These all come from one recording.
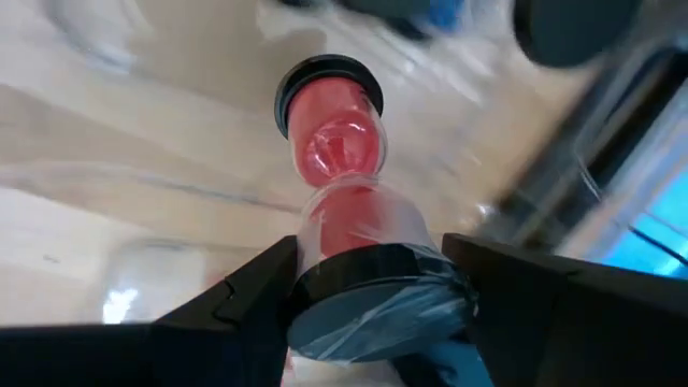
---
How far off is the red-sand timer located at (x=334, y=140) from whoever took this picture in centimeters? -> Estimated at 12.3 cm.
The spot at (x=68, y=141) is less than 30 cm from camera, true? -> Yes.
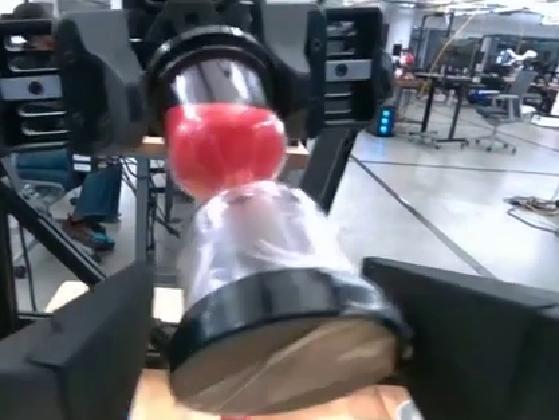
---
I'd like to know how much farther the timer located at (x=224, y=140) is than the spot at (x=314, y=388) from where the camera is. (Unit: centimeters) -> The timer located at (x=224, y=140) is 2.8 cm farther back.
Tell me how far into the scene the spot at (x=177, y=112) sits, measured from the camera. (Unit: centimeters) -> 13.1 cm from the camera.
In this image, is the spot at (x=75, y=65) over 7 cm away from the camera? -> Yes.
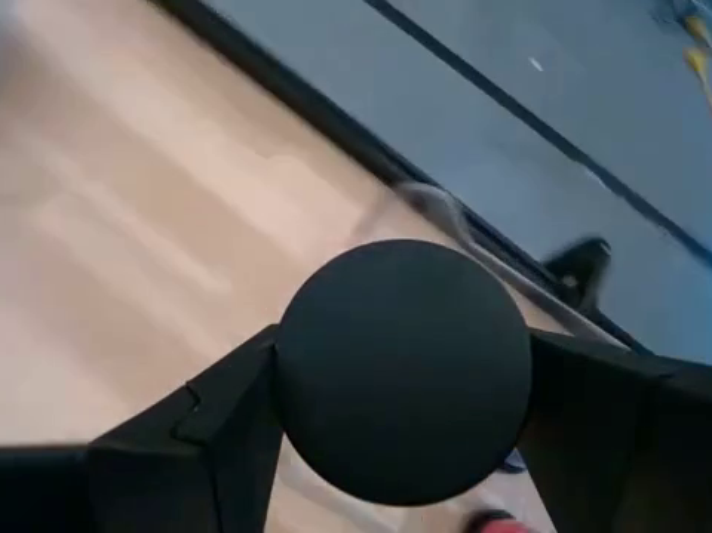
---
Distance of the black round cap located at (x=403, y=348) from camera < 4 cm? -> No.
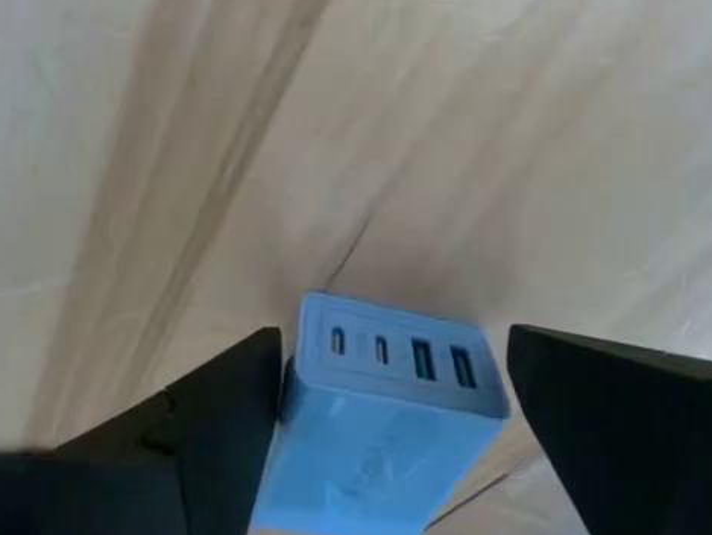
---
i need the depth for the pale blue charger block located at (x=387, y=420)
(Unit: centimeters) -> It's 9.1 cm away.
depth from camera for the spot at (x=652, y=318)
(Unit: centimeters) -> I'd say 11.9 cm.
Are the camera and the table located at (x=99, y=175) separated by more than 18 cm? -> No.
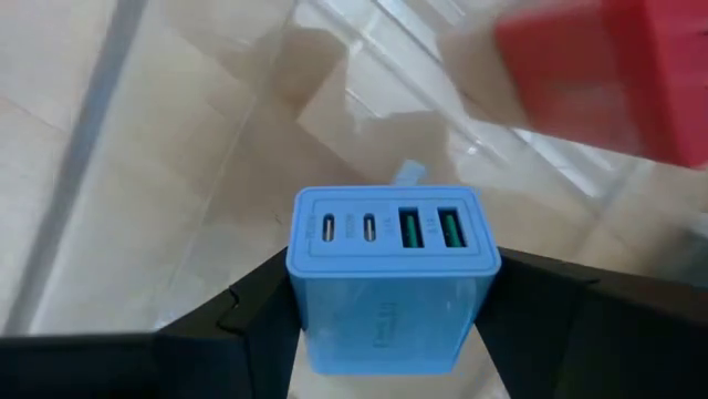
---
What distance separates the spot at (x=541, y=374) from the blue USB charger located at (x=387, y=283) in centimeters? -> approx 3.3 cm
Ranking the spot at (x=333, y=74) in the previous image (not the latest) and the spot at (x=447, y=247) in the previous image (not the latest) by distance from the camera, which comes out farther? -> It's the spot at (x=447, y=247) in the previous image (not the latest).
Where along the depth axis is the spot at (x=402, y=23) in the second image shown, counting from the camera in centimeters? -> Roughly 526.0 cm from the viewpoint.
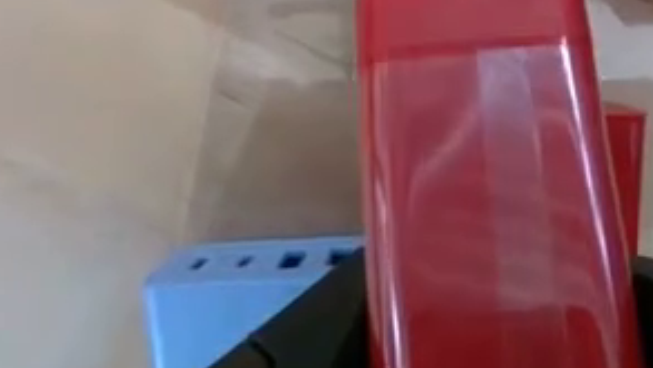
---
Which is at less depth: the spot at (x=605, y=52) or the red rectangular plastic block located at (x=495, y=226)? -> The red rectangular plastic block located at (x=495, y=226), I think.
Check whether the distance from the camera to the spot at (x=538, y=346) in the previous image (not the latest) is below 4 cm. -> No.
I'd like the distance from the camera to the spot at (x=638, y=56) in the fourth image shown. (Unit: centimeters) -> Depth: 8.3 cm.
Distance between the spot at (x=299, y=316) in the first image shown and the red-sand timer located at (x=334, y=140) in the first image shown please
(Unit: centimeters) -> Just about 6.7 cm.
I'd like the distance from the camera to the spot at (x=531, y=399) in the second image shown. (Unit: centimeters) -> The camera is 6.2 cm from the spot at (x=531, y=399) in the second image shown.
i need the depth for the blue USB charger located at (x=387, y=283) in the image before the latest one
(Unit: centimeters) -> I'd say 7.5 cm.
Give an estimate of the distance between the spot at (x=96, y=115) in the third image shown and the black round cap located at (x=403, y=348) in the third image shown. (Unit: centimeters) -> About 34.4 cm, straight-line.
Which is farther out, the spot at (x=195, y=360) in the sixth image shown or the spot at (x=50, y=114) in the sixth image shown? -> The more distant is the spot at (x=50, y=114) in the sixth image shown.
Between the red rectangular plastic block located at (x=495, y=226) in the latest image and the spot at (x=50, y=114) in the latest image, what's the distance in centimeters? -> Somewhere around 12.0 cm.
